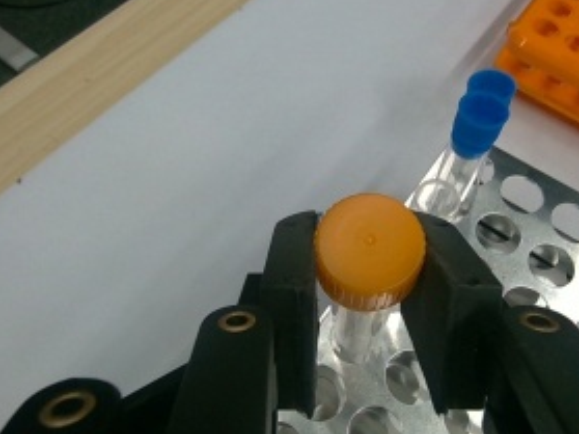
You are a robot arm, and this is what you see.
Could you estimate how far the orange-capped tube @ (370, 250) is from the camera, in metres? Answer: around 0.090 m
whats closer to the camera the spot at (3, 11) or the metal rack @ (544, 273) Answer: the metal rack @ (544, 273)
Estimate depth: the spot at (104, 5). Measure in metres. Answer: around 1.369 m
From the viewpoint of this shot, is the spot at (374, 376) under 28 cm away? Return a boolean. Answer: true
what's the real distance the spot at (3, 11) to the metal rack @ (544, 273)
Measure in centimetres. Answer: around 163.1 cm
